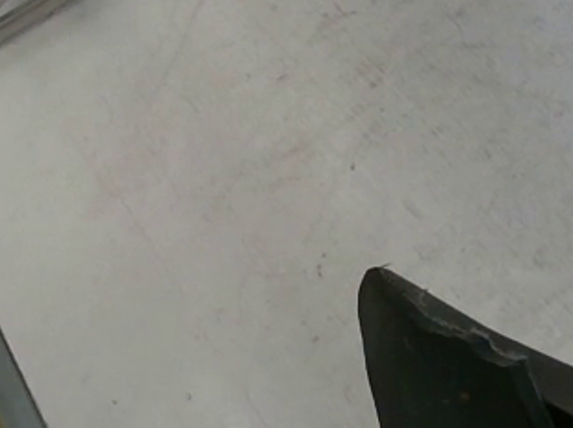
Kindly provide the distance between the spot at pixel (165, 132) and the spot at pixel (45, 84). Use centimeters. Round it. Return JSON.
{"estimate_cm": 9}
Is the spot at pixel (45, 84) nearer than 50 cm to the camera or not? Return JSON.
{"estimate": true}
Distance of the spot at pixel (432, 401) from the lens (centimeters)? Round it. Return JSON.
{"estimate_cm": 11}
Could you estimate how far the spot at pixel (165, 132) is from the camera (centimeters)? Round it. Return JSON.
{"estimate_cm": 40}
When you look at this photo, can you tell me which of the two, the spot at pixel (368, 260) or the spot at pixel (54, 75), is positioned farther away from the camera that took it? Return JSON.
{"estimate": "spot at pixel (54, 75)"}
